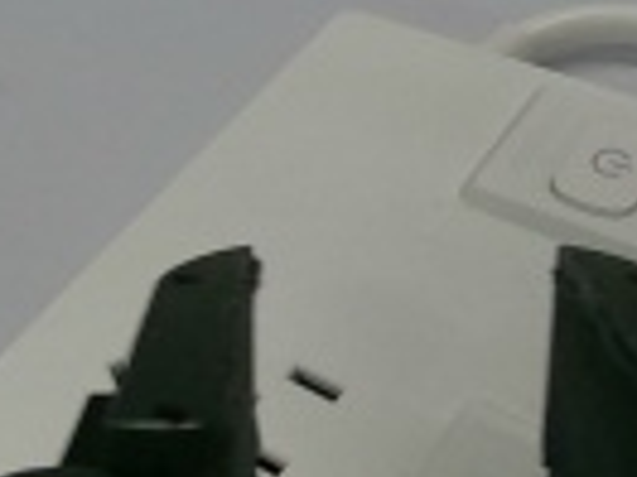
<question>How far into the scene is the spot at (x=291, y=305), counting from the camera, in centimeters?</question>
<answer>14.8</answer>
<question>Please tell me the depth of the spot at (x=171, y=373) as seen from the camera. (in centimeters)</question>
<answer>7.8</answer>
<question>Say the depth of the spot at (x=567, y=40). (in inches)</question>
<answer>8.0</answer>
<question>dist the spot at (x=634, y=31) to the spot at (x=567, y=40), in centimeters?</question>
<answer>1.3</answer>
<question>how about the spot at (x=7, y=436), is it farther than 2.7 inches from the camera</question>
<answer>Yes.</answer>
